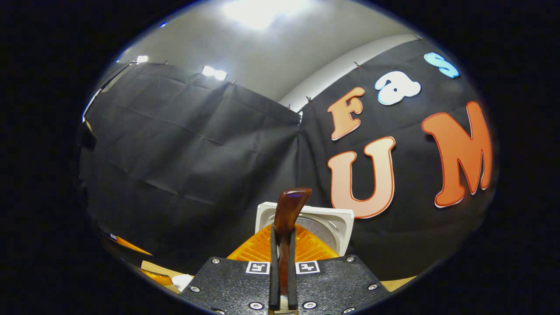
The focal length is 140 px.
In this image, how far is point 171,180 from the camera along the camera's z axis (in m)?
0.54

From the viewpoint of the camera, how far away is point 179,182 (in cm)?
56.7

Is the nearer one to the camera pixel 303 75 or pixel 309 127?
pixel 309 127

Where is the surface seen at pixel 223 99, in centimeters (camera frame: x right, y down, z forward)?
(-39.3, -46.9, 80.4)

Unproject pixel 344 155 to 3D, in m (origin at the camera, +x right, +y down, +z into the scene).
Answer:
(0.266, -0.023, 0.556)

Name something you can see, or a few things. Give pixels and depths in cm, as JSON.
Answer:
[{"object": "brown handle", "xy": [288, 214], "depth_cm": 10.2}]

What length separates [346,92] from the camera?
69.7cm

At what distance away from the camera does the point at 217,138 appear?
73.6cm

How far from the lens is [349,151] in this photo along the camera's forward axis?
1.764 ft

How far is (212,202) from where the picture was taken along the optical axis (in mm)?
649

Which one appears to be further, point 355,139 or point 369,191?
point 355,139

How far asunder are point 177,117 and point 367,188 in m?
0.99

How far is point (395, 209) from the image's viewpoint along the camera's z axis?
0.955 ft

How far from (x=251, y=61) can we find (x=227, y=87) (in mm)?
1172

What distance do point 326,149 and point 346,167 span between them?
0.706 ft

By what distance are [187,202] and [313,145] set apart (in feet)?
2.67

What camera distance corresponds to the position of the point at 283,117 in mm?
1088

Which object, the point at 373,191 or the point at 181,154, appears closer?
the point at 373,191
